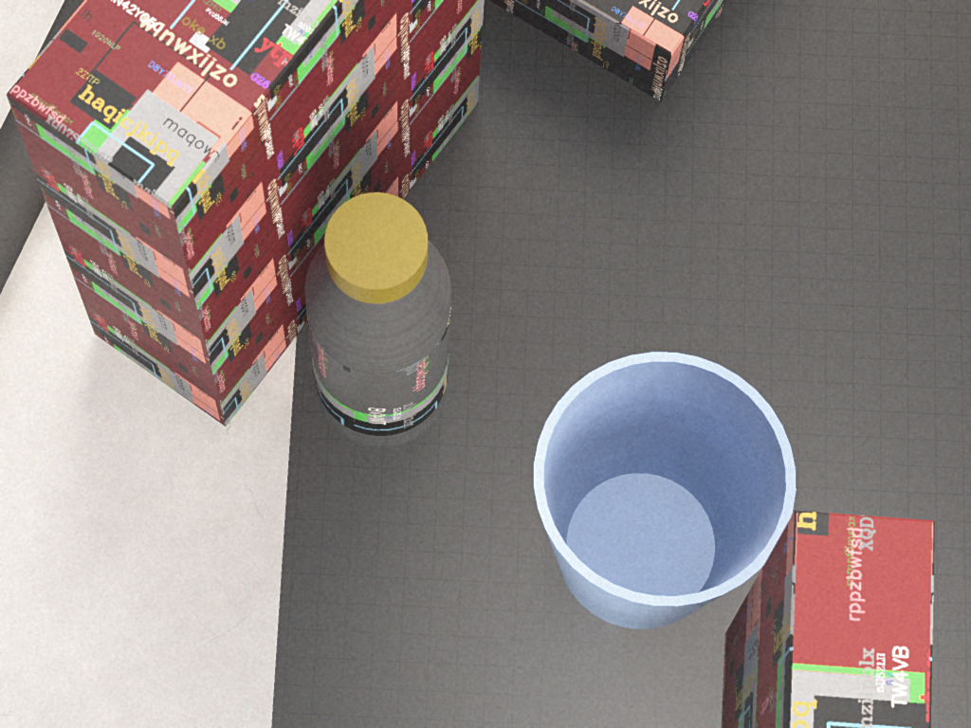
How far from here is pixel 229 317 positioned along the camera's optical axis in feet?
2.69

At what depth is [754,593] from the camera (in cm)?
80.8

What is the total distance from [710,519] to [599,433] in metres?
0.06

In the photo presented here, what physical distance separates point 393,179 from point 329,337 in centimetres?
10.8

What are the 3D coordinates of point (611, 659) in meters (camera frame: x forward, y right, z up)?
(0.883, 0.042, -0.098)

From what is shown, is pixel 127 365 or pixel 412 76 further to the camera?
pixel 127 365

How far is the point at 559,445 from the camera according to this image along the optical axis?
828 millimetres

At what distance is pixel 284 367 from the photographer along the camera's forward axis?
91.0 centimetres

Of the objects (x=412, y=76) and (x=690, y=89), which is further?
(x=690, y=89)

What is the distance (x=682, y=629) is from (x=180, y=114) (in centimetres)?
27.7

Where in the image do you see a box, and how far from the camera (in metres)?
[230,160], 0.722 metres

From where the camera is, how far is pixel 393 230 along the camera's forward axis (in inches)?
30.41

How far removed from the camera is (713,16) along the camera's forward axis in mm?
942

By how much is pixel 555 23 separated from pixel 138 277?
213mm

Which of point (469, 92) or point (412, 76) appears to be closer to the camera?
point (412, 76)

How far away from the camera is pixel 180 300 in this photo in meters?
0.79

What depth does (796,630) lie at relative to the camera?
0.71 metres

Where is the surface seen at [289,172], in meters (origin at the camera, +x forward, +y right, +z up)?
(0.780, -0.058, 0.056)
